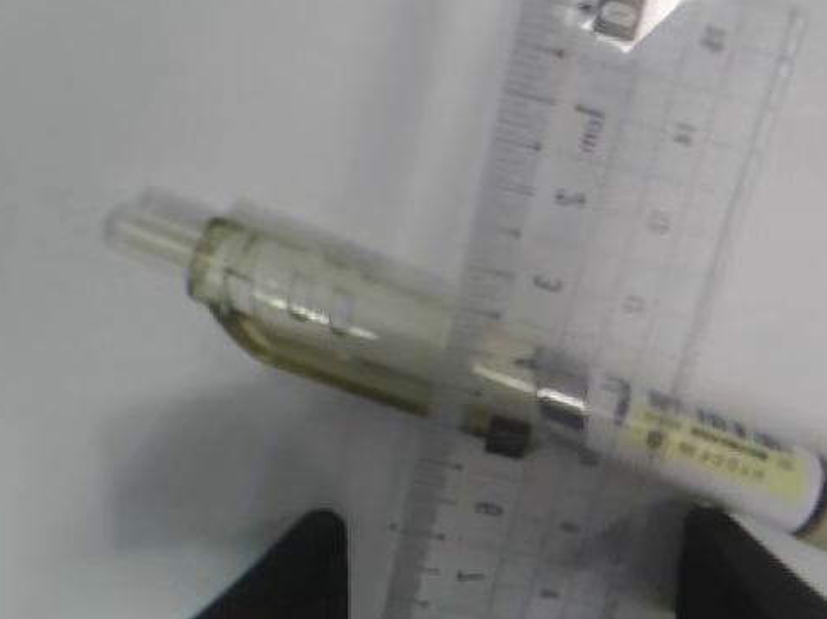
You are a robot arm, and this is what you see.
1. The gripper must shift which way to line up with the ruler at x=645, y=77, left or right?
Right
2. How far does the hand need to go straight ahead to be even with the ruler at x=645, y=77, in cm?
~0.5 cm
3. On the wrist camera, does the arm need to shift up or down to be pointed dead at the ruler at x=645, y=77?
Up
